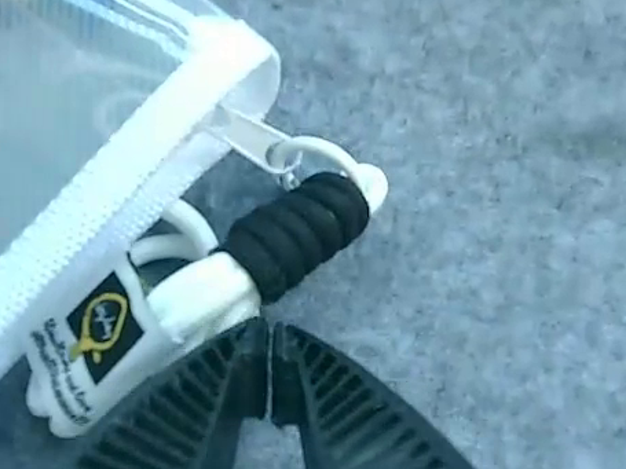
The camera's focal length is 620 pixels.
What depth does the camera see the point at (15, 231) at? 0.139 meters
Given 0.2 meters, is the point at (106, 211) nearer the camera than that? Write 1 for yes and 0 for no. 1
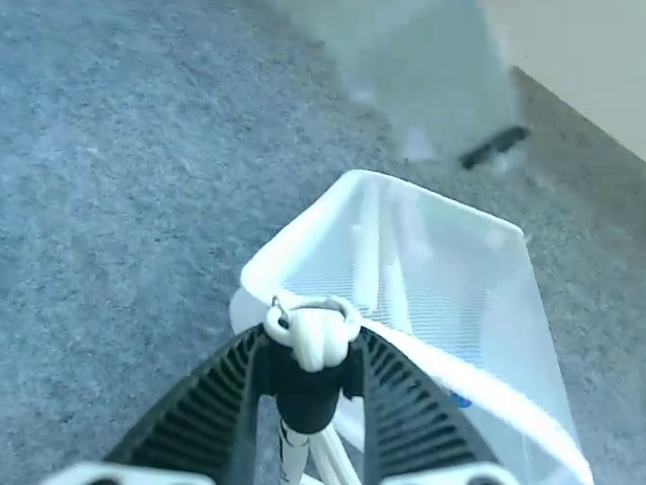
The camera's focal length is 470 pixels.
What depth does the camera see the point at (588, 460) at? 0.256 meters
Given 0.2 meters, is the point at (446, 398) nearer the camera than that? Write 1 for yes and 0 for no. 1
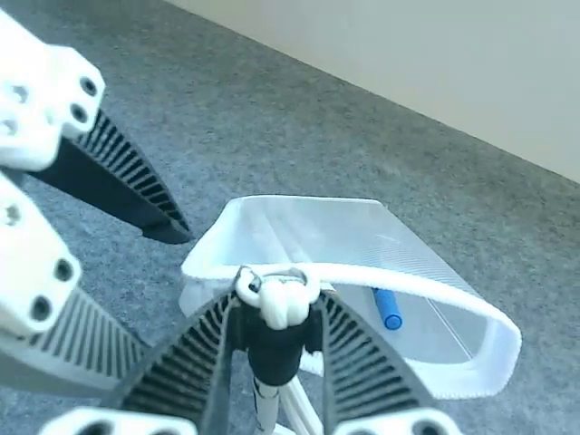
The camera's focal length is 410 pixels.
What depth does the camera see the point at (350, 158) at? 0.410 meters
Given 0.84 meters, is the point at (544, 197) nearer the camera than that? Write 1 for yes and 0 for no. 1
